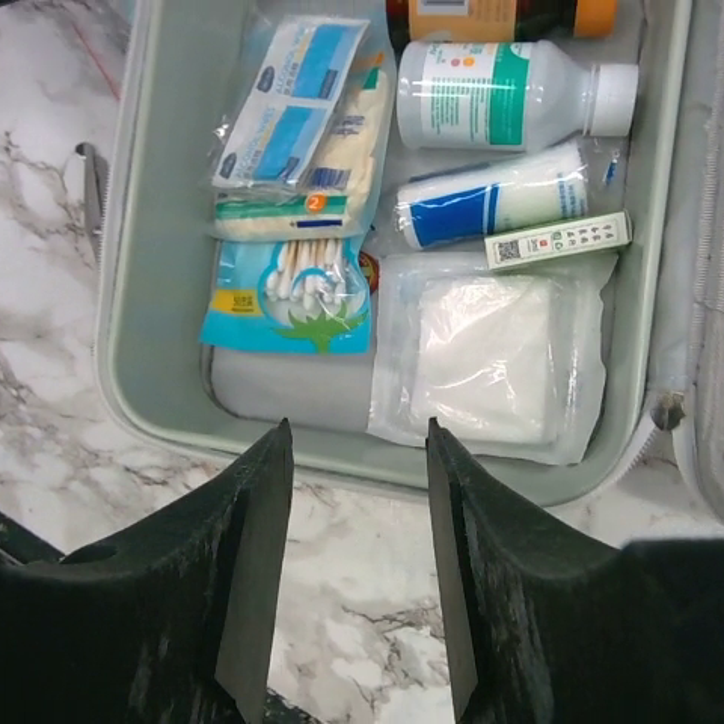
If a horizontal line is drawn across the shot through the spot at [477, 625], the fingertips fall above it.
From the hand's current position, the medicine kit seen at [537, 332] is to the right.
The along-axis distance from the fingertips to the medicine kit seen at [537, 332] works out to 99 mm.
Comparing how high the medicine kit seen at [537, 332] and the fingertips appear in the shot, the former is higher.
